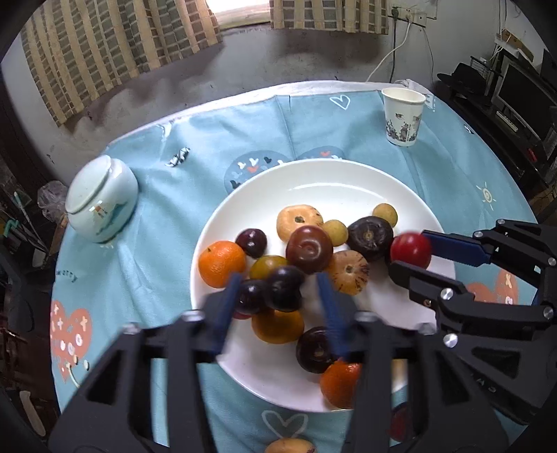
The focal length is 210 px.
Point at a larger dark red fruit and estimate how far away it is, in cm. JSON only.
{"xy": [310, 246], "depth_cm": 16.1}
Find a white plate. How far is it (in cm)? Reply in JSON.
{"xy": [345, 191], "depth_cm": 23.6}
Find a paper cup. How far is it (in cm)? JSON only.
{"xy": [403, 102], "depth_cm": 22.9}
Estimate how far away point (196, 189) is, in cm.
27.7
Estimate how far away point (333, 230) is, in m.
0.182
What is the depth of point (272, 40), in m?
0.626
